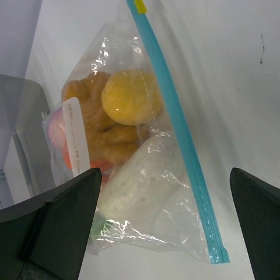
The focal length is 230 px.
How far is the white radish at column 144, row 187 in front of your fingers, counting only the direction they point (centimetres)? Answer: Roughly 2.6 cm.
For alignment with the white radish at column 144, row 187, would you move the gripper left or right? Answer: Left, as far as I can tell.
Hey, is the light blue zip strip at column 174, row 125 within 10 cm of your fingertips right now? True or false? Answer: True.
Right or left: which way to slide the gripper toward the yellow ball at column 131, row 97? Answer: My answer: left.
